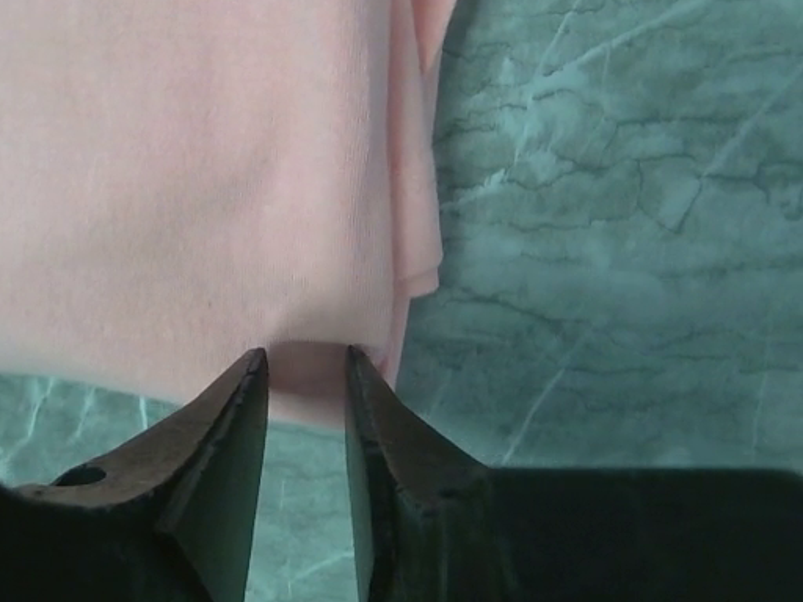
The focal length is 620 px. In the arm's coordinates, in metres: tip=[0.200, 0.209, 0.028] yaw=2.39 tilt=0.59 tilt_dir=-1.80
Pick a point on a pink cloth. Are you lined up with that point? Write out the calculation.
Pink cloth: at (123, 151)
Where the gripper would land: (308, 360)
Offset right in the picture ~ -0.043 m
Offset up in the picture ~ 0.049 m
Picture right, in the arm's axes = (cos(yaw), sin(yaw)) = (cos(2.39), sin(2.39)) = (-0.731, 0.683)
Picture up, in the arm's axes = (-sin(yaw), cos(yaw)) = (-0.683, -0.731)
Move = offset right * picture right + offset up * picture up = -0.043 * (-0.731, 0.683) + 0.049 * (-0.683, -0.731) = (-0.002, -0.065) m
New position = tip + move = (0.200, 0.209) + (-0.002, -0.065) = (0.198, 0.144) m
Distance to move = sqrt((-0.002)**2 + (-0.065)**2) = 0.065 m
Lined up (within 0.02 m)? 0.065 >= 0.02, so no
